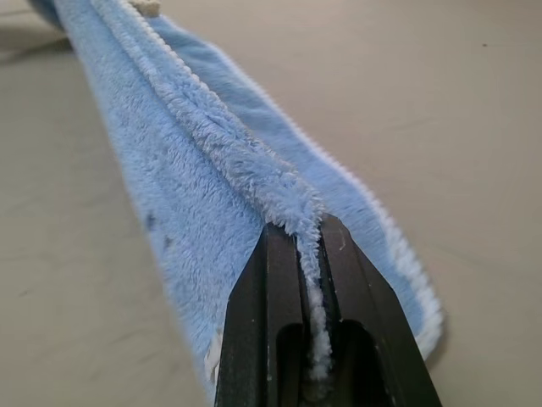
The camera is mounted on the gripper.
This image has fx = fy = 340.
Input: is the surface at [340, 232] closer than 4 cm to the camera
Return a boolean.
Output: False
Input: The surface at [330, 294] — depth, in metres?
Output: 0.065 m.
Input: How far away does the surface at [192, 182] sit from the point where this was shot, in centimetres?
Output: 12.3 cm.
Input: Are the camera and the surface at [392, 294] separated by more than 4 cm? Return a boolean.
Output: True
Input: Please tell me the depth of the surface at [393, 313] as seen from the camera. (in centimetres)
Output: 6.2 cm.
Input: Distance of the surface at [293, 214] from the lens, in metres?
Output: 0.081 m.
